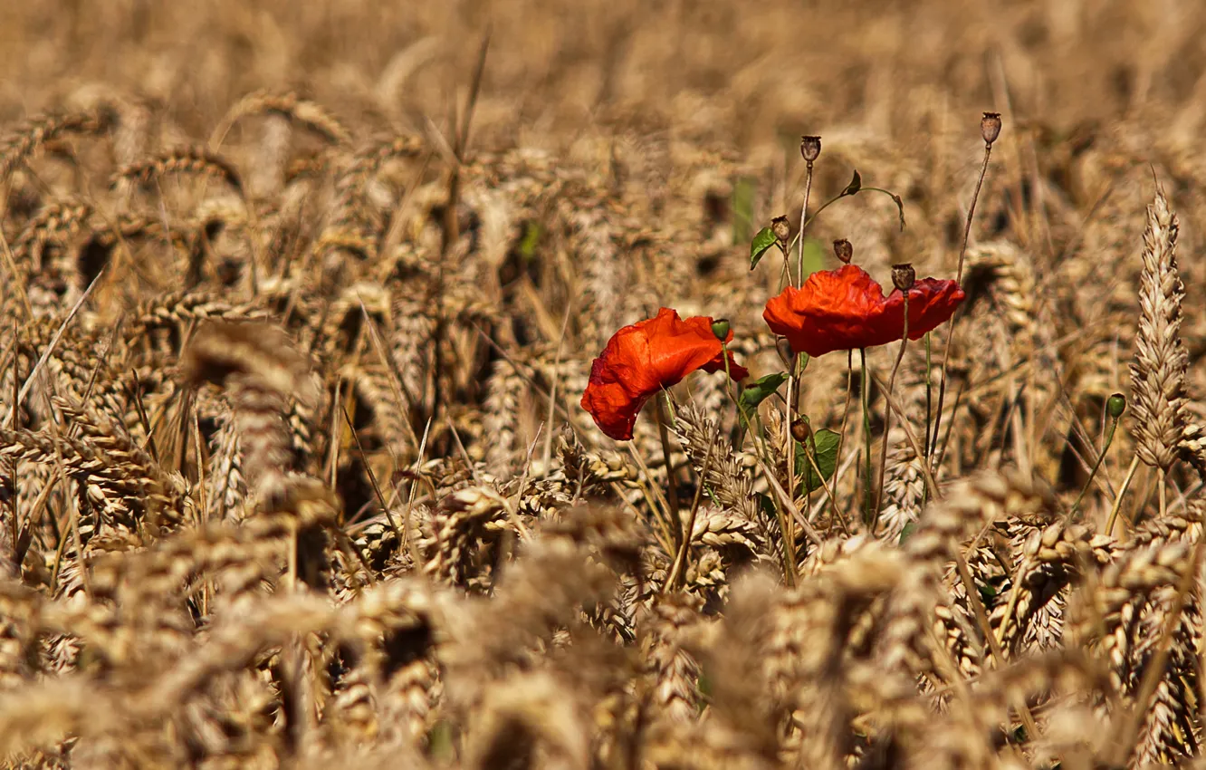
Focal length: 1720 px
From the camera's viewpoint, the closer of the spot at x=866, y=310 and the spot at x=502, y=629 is the spot at x=502, y=629.
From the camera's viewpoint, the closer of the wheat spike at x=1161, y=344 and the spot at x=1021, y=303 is the wheat spike at x=1161, y=344.
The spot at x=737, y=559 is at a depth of 0.58 m.
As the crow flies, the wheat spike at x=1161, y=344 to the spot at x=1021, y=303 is 0.16 m.
